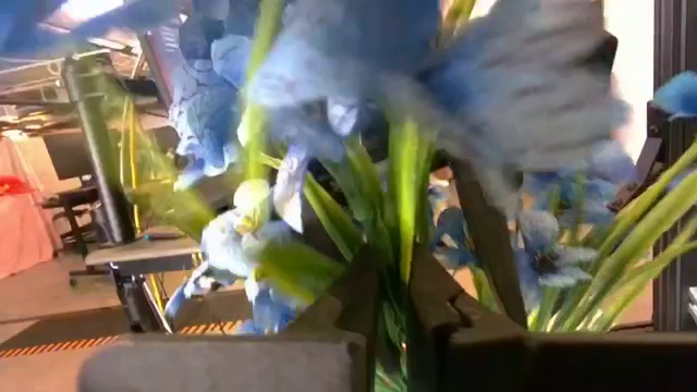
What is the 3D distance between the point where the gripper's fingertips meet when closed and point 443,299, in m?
0.040

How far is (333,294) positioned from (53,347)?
326.5cm

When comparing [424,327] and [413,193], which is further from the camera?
[413,193]

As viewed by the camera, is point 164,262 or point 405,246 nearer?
point 405,246

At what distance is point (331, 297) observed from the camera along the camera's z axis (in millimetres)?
71

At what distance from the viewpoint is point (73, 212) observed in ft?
10.833

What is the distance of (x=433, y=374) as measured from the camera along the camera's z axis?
0.062 metres

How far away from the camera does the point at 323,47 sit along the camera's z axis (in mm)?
88

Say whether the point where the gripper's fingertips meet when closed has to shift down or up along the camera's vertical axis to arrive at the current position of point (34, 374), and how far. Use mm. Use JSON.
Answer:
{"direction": "down", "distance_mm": 1055}

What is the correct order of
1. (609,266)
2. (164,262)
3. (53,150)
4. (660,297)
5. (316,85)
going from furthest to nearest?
1. (53,150)
2. (164,262)
3. (660,297)
4. (609,266)
5. (316,85)

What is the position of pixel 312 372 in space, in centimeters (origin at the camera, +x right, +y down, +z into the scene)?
(-0.4, 1.8, 3.5)

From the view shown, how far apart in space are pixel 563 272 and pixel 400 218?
7.4cm

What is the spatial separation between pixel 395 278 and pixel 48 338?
3.440 meters

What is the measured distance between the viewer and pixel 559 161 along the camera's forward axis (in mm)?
104

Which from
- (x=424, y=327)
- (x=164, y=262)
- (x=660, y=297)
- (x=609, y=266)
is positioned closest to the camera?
(x=424, y=327)

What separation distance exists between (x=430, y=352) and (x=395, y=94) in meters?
0.063

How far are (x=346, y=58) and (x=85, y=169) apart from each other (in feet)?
12.938

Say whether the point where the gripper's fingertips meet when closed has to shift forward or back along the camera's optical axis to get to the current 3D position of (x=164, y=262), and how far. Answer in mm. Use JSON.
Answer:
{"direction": "forward", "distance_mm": 594}

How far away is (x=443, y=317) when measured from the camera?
0.063m

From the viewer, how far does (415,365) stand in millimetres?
74

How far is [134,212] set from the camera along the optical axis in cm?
81.7

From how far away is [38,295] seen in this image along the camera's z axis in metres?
3.356

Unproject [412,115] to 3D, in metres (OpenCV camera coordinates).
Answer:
(0.016, -0.022, 0.094)

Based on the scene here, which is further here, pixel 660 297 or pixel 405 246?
pixel 660 297

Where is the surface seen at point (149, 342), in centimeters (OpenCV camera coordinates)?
(-2.0, 1.4, 3.4)

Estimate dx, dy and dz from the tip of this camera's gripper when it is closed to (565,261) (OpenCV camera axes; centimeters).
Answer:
(6.9, 0.4, 2.0)

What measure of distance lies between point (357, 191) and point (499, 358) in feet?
0.212
